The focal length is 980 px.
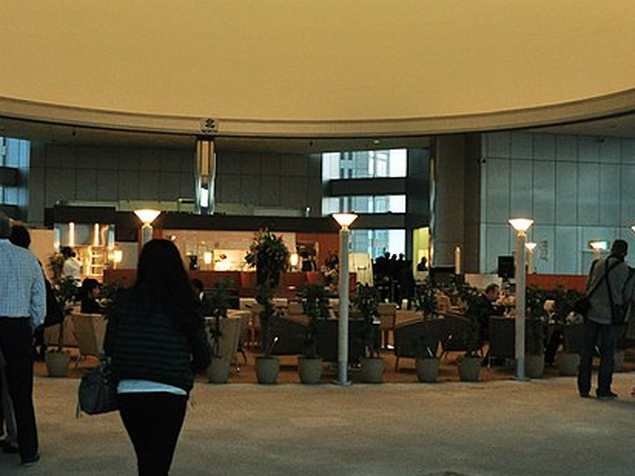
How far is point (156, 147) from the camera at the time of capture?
107 feet

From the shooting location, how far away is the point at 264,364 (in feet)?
35.9

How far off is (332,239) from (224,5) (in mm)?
9265

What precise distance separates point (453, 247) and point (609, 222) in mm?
4666

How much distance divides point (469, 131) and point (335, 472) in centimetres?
1845

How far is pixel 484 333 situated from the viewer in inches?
575

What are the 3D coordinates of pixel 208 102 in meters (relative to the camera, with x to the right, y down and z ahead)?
(-2.64, -3.29, 23.86)

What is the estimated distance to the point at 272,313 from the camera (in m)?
12.1

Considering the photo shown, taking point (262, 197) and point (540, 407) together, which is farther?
point (262, 197)

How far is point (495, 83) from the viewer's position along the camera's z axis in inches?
835

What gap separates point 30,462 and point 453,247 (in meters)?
21.5

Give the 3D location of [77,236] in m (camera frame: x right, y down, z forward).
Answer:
(-5.97, -0.04, 24.48)

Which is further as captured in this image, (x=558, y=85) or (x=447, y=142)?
(x=447, y=142)

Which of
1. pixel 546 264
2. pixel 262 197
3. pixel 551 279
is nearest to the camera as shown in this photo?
pixel 551 279

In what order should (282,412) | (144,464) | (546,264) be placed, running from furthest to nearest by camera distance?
(546,264) → (282,412) → (144,464)

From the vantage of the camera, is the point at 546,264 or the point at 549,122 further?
the point at 546,264

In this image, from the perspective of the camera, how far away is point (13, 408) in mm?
6653

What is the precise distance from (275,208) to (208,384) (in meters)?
23.5

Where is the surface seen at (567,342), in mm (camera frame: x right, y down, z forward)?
(3193, 1336, 12454)

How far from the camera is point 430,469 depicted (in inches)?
252

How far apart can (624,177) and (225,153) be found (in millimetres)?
13099

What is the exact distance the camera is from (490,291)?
14.6m

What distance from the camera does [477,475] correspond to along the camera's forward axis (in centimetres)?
621
